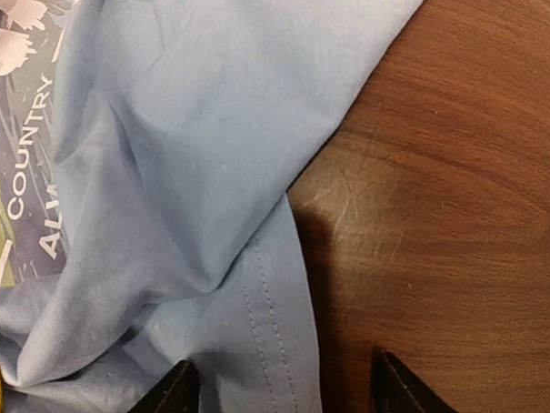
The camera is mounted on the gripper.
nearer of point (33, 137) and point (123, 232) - Point (123, 232)
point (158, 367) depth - 9 cm
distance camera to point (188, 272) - 9 cm
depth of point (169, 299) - 9 cm
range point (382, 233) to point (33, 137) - 16 cm
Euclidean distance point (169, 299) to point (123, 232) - 3 cm
